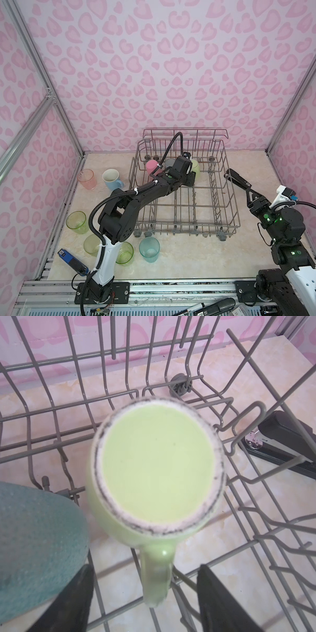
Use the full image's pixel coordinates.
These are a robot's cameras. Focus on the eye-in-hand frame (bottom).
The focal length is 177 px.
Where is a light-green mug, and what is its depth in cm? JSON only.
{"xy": [157, 469], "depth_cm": 7.3}
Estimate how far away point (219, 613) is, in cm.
6.7
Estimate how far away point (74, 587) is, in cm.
7.6
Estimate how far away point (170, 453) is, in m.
0.07
